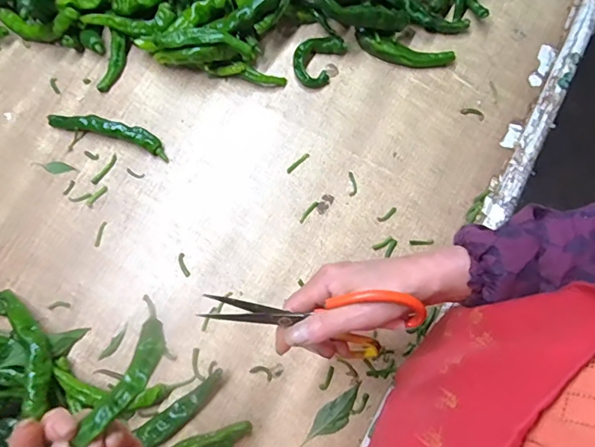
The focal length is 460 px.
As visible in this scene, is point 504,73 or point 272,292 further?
point 504,73

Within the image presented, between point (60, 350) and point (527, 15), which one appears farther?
point (527, 15)

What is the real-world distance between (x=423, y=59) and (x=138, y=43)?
357 millimetres

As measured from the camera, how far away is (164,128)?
567 millimetres

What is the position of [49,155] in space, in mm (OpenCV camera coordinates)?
(-306, -84, 558)

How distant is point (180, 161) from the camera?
0.558 m

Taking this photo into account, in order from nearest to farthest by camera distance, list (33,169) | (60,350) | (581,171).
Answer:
(60,350) < (33,169) < (581,171)

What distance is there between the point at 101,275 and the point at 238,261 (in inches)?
6.26

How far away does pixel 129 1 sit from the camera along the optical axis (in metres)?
0.546

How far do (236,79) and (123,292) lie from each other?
0.294 m

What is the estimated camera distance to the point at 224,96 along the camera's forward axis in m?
0.577

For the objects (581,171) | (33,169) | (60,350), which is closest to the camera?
(60,350)

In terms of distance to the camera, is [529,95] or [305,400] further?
[529,95]

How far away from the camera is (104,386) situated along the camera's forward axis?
1.647ft

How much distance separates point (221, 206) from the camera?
546 millimetres

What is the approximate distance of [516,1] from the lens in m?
0.613

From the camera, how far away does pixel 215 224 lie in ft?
1.779

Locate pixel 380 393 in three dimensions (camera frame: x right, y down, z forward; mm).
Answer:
(90, 185, 504)

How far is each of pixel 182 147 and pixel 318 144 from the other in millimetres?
167

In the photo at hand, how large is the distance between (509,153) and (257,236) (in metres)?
0.326

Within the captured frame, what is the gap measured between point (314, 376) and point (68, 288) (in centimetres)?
29.8

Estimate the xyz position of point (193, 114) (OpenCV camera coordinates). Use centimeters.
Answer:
(-13.1, -13.6, 57.0)

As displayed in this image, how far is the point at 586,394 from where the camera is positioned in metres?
0.217
